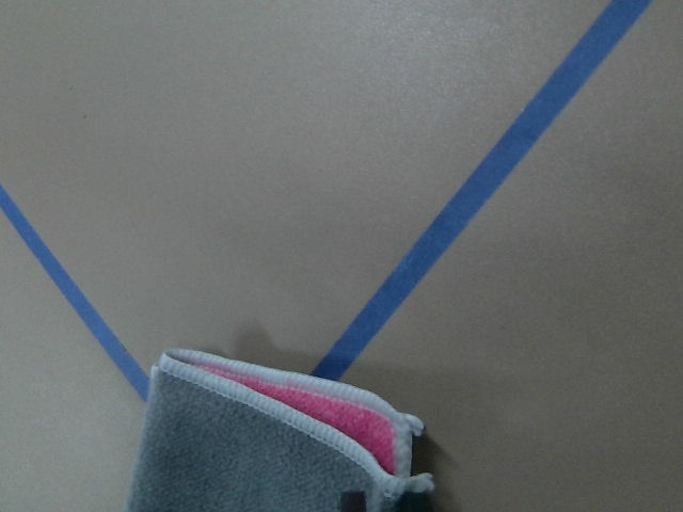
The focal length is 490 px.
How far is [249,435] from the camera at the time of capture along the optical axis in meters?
0.184

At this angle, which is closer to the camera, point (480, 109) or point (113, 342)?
point (480, 109)

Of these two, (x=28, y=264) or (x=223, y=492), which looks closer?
(x=223, y=492)

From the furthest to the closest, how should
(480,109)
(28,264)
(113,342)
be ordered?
(28,264), (113,342), (480,109)

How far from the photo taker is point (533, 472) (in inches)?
6.25

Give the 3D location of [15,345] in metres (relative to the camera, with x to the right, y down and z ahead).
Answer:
(-0.181, 0.051, 0.273)

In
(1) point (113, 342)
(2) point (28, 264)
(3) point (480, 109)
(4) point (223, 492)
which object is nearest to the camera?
(3) point (480, 109)

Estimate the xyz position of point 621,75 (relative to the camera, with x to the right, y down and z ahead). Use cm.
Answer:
(8.7, -5.6, 15.3)

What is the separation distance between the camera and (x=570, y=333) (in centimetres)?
15.6

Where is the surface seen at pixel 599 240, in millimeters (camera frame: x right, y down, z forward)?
(80, -4, 154)

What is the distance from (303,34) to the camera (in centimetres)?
20.3

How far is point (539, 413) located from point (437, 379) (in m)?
0.034

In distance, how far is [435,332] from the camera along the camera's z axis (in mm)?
174

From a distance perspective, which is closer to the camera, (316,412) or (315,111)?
(316,412)

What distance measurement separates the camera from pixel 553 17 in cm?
16.2

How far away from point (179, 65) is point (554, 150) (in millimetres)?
170

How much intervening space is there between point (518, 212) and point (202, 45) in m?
0.160

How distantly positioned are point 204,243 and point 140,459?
0.312ft

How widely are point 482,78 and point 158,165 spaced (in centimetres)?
15.1

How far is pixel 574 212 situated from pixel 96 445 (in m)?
0.239

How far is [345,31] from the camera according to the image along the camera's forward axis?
0.639 feet

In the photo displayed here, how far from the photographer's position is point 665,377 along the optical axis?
145 millimetres

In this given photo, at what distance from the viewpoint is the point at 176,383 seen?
19.6cm
